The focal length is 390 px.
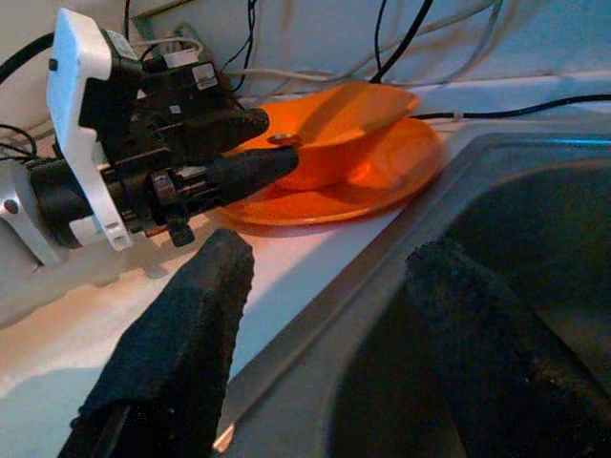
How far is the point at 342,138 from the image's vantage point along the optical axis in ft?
0.878

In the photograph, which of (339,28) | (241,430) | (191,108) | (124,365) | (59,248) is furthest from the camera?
(191,108)

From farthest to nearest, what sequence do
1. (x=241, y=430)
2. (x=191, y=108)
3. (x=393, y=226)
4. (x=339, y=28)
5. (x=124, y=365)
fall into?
(x=191, y=108)
(x=339, y=28)
(x=393, y=226)
(x=241, y=430)
(x=124, y=365)

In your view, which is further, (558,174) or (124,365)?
(558,174)

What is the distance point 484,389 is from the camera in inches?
2.72

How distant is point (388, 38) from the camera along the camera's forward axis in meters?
0.427

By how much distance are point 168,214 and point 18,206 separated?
6.8cm

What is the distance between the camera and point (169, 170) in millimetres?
210

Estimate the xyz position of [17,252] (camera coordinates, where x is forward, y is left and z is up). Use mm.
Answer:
(192, 143, -15)

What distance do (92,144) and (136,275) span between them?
129 mm

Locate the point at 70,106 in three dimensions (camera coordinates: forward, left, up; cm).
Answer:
(17.0, 10.3, 5.2)

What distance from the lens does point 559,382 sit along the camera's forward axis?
0.191 feet

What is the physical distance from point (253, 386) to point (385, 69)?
1.113ft

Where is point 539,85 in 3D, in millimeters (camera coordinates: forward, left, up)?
(368, -232, 134)

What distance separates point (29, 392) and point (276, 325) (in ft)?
0.464

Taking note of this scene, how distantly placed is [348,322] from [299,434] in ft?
0.208

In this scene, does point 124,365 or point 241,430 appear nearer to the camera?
point 124,365

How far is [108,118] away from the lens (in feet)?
0.601

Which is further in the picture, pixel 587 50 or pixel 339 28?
pixel 339 28

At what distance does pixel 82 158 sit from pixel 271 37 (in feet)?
1.414

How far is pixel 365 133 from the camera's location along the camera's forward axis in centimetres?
26.9

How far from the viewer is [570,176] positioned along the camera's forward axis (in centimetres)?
28.8

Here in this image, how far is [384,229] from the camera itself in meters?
0.263
